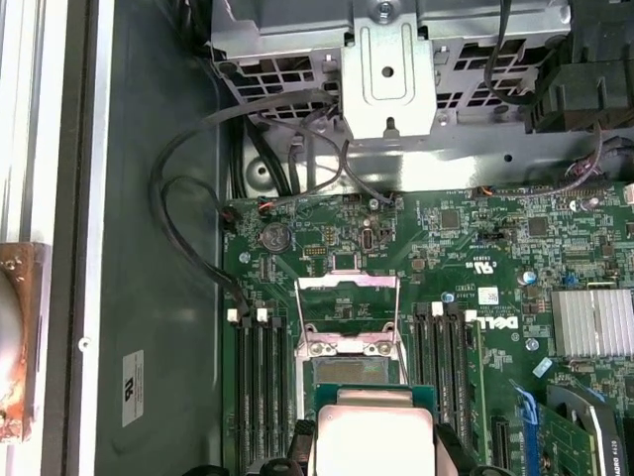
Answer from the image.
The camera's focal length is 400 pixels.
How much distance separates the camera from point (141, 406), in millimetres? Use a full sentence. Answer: Looking through the camera, point (141, 406) is about 180 mm away.
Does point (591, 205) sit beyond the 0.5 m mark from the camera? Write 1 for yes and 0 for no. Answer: 0
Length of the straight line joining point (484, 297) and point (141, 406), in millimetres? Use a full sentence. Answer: The actual distance between point (484, 297) and point (141, 406) is close to 215 mm.
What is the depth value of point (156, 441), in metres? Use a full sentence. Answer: Looking through the camera, point (156, 441) is about 0.193 m away.
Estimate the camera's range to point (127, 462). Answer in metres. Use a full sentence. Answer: Measured from the camera, point (127, 462) is 0.168 m away.
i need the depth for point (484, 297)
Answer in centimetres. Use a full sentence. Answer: The distance between the lens and point (484, 297) is 26.5 cm.
